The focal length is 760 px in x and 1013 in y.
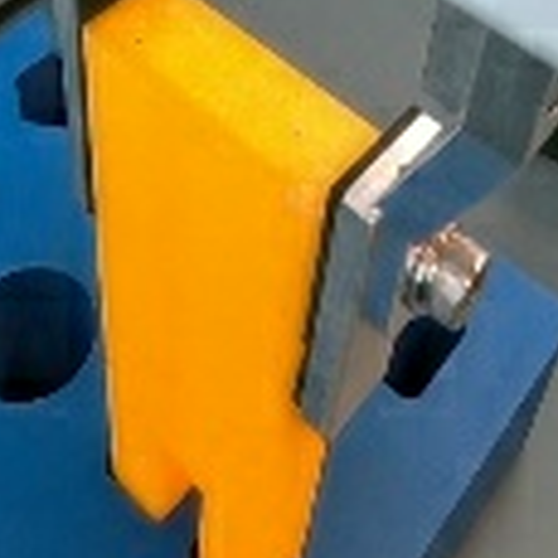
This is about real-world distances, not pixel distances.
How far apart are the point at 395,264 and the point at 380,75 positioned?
292mm

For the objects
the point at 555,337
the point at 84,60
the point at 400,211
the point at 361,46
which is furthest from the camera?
the point at 361,46

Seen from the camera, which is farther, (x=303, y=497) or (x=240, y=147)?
(x=303, y=497)

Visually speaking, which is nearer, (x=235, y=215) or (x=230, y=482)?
(x=235, y=215)

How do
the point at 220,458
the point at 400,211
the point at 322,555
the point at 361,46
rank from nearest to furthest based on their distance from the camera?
1. the point at 400,211
2. the point at 220,458
3. the point at 322,555
4. the point at 361,46

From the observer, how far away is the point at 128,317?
0.159 m

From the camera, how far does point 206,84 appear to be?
0.125m

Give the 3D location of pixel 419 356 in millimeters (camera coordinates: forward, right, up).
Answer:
(256, 45, -20)

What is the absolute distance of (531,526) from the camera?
26.1 cm

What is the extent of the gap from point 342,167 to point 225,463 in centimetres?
6.1

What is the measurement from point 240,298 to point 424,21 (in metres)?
0.316

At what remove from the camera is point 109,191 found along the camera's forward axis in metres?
0.145

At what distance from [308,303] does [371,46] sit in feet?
0.982

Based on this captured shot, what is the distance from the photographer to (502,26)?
0.078 meters

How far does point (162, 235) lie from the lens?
140 mm

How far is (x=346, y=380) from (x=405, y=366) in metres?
0.135

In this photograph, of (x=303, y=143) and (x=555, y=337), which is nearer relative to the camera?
(x=303, y=143)

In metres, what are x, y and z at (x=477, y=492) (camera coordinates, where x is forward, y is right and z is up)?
(0.235, 0.060, -0.049)

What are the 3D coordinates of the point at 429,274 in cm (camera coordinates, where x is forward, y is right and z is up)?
(11.6, 2.2, 0.0)

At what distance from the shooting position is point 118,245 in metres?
0.150

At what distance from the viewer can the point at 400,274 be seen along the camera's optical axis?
11.5 centimetres

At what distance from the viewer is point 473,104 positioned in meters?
0.099

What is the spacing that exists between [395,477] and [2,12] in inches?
11.76
